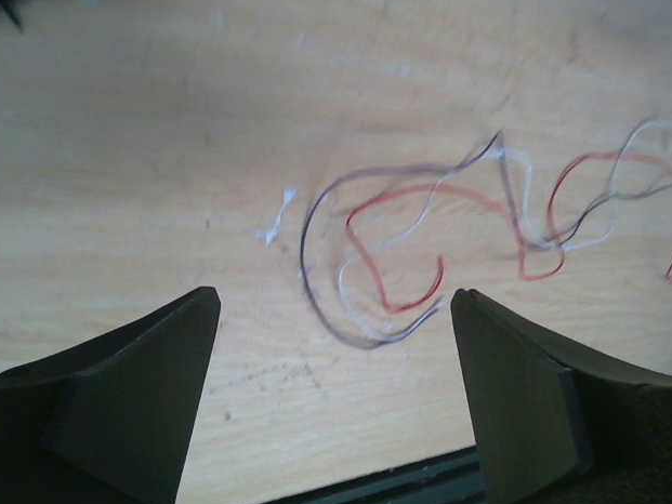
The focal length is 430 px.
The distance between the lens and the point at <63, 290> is 9.0 inches.
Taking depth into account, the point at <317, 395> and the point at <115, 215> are 6.9 inches apart.
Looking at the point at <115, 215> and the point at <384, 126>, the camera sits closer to the point at <115, 215>.
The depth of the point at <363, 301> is 12.0 inches.
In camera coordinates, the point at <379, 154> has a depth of 11.8 inches.
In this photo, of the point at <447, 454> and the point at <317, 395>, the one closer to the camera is the point at <317, 395>.
